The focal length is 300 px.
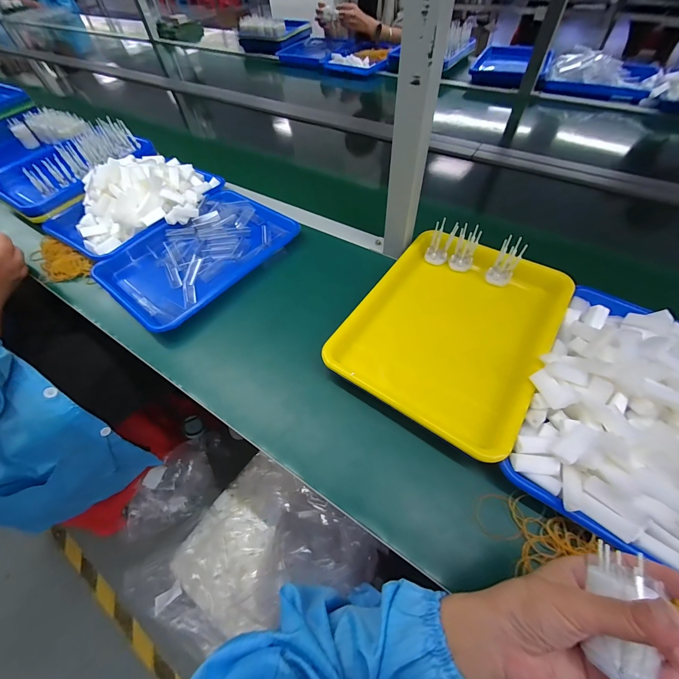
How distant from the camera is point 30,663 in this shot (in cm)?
95.8

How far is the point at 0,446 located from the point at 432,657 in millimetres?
740

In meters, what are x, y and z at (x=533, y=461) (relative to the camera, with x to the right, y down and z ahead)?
(0.208, 0.131, 0.319)

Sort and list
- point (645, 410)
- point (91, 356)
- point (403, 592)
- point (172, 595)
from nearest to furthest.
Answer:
point (403, 592), point (645, 410), point (91, 356), point (172, 595)

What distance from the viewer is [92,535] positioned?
0.949 m

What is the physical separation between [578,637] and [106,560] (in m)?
1.244

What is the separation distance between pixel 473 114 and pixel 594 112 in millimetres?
458

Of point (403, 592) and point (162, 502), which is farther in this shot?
point (162, 502)

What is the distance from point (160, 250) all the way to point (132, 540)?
2.993 ft

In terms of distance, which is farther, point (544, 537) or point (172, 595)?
point (172, 595)

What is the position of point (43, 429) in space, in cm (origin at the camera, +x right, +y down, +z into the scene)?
(-57.5, 17.4, 57.9)

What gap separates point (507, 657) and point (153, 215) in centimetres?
79.6

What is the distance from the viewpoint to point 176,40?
1865 mm

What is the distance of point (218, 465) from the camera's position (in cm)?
101.6

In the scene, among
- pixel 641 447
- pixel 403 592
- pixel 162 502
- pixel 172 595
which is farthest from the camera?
pixel 162 502

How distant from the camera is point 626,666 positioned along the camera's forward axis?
188 mm

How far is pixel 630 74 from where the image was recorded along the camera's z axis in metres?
1.174

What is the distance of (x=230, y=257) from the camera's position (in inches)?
22.95

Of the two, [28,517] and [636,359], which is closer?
[636,359]

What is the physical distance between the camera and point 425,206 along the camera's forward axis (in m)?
1.303

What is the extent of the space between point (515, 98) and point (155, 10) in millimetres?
2205

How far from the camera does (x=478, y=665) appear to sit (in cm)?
21.1

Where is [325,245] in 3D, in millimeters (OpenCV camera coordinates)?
(-28, -186, 589)
